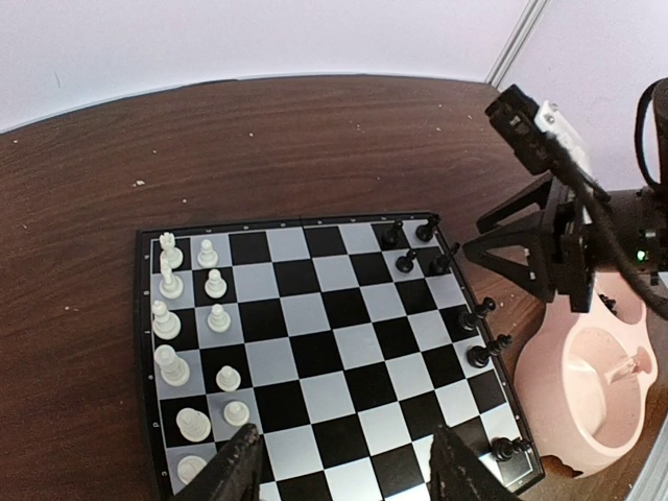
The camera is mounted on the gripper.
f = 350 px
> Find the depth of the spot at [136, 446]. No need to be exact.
It's about 7 inches away.
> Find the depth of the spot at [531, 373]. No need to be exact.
It's about 11 inches away.
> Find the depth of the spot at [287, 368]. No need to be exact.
It's about 9 inches away.
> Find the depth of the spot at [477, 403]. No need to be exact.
It's about 10 inches away.
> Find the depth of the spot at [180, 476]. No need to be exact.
It's about 7 inches away.
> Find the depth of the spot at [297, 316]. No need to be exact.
It's about 10 inches away.
